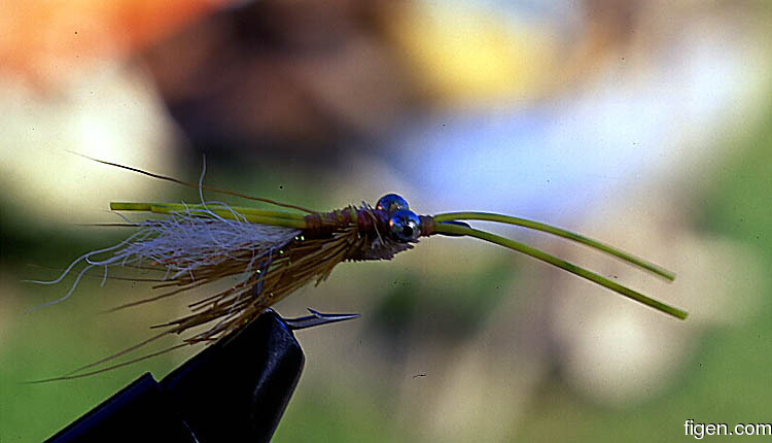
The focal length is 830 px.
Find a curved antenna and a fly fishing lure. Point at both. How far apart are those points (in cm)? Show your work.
Curved antenna: at (560, 264), depth: about 8.7 cm
Fly fishing lure: at (292, 251), depth: about 8.9 cm
Difference in the image plane: about 2.8 cm
Depth difference = 8.9 - 8.7 = 0.2 cm
Distance = sqrt(difference in the image plane^2 + depth difference^2) = sqrt(2.8^2 + 0.2^2) = 2.8 cm
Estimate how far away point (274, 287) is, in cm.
8.7
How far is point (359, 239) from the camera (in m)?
0.089
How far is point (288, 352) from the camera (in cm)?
7.7
